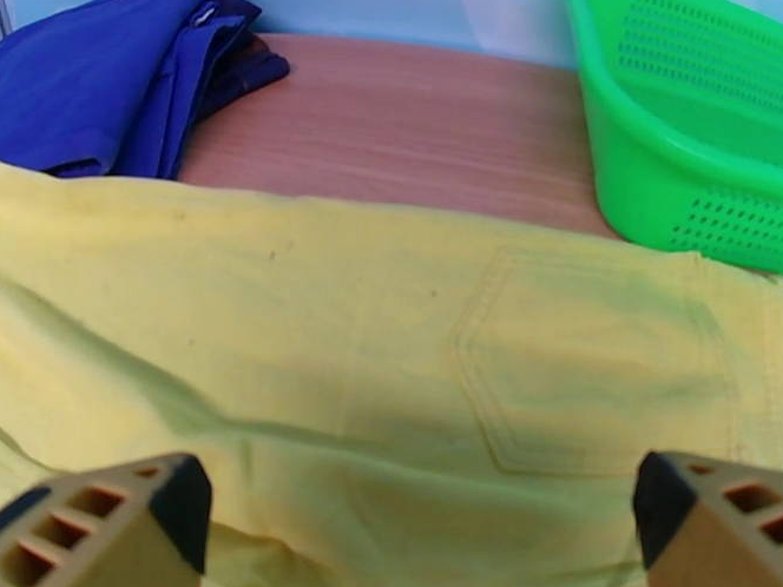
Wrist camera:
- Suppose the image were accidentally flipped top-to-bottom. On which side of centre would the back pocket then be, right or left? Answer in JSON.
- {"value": "right"}
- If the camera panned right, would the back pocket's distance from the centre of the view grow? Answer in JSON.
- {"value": "no"}
